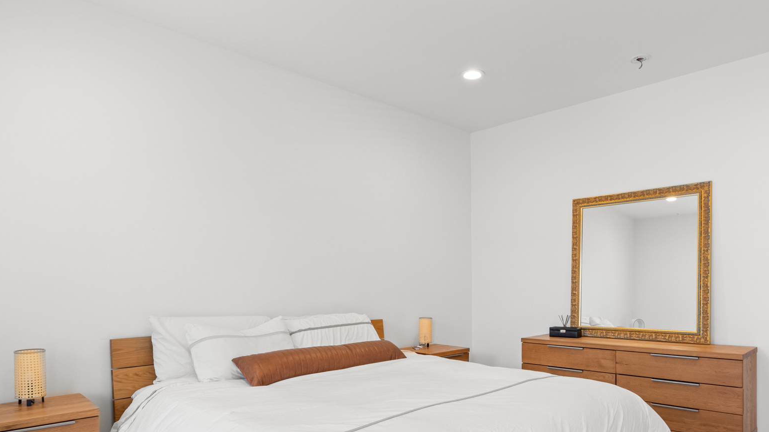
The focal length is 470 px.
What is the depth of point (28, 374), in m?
2.29
